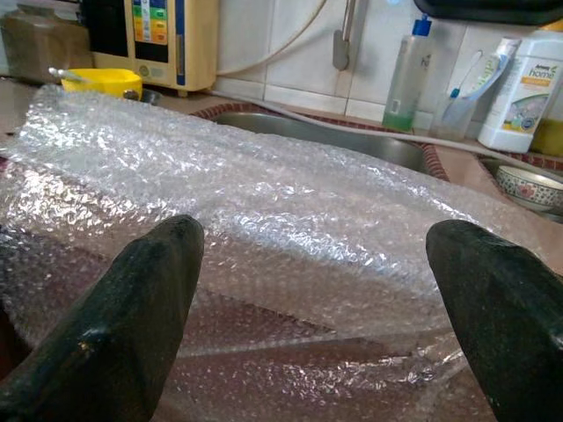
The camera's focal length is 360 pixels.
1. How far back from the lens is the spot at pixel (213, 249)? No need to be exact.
28 centimeters
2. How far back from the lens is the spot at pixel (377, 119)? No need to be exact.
76 centimeters
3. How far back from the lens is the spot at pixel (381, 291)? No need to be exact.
25 centimeters
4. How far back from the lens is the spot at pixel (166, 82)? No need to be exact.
69 centimeters
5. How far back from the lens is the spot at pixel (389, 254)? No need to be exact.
25 centimeters
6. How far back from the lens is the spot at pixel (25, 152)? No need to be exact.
33 centimeters
